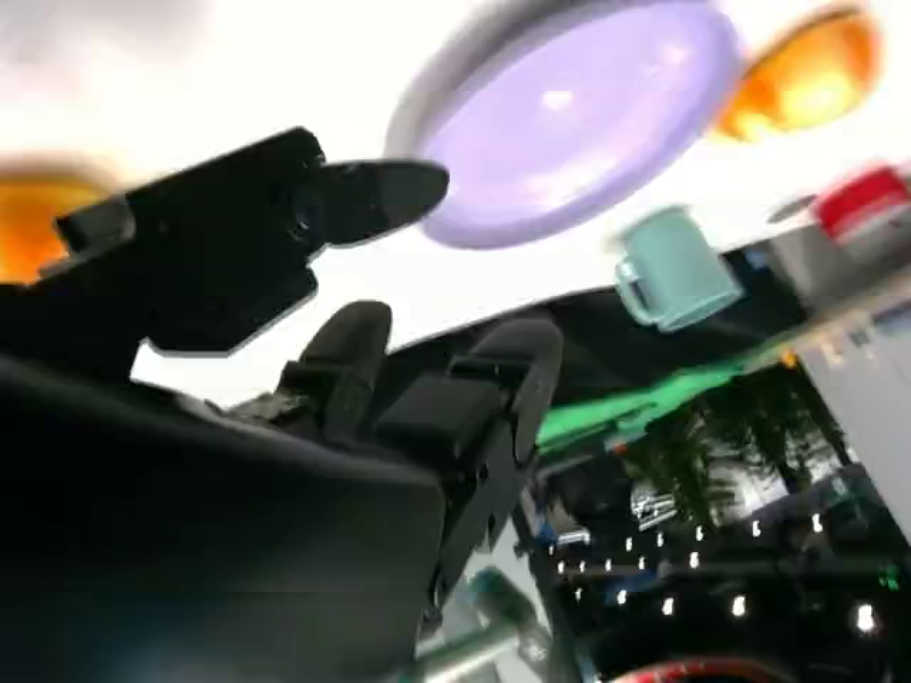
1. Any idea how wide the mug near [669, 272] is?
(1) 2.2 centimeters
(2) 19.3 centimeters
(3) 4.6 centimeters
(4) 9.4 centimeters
(4)
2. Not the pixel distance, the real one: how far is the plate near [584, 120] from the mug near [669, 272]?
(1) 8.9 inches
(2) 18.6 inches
(1)
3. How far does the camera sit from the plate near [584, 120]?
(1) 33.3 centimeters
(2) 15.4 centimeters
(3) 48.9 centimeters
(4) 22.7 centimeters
(1)
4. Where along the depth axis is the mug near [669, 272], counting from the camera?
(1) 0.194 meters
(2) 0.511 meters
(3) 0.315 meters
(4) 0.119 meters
(2)
